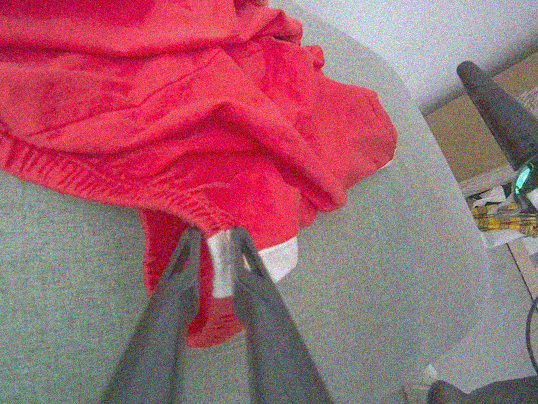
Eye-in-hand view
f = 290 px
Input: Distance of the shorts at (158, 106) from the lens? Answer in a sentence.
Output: The shorts at (158, 106) lie at roughly 13.4 centimeters from the camera.
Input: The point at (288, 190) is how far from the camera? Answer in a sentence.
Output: Judging by eye, the point at (288, 190) is 14.4 centimeters from the camera.
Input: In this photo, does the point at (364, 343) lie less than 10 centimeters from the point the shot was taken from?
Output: nope
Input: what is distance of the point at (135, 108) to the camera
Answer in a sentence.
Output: The point at (135, 108) appears at a camera distance of 12.7 centimeters.
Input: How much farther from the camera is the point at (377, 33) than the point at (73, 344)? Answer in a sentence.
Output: Relative to the camera, the point at (377, 33) is deeper than the point at (73, 344) by 56.9 centimeters.
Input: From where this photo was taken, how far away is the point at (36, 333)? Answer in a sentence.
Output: From the viewpoint of this photo, the point at (36, 333) is 9.9 centimeters away.
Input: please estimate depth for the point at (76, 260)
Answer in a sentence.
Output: The camera sees the point at (76, 260) at a depth of 11.3 centimeters.
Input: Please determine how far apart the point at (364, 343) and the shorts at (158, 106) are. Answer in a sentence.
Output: The 3D distance between the point at (364, 343) and the shorts at (158, 106) comes to 20.9 centimeters.
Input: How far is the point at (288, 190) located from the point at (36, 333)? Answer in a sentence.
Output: The real-world distance between the point at (288, 190) and the point at (36, 333) is approximately 12.2 centimeters.
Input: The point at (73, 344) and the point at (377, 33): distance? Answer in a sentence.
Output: A string stretched from the point at (73, 344) to the point at (377, 33) would measure 79.0 centimeters.
